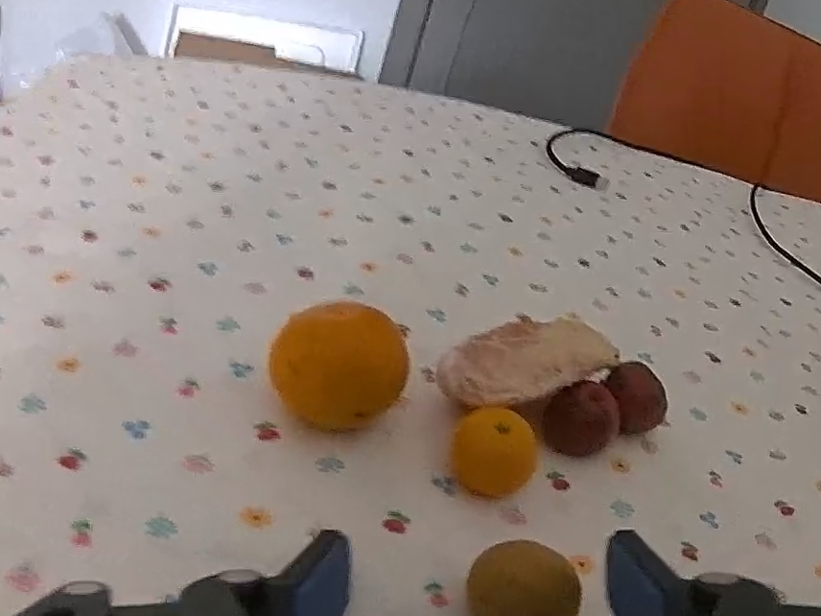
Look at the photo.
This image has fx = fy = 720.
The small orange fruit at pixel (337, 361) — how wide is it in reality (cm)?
I'd put it at 3.9 cm.
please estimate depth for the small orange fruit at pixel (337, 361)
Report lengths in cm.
About 18.8 cm from the camera.
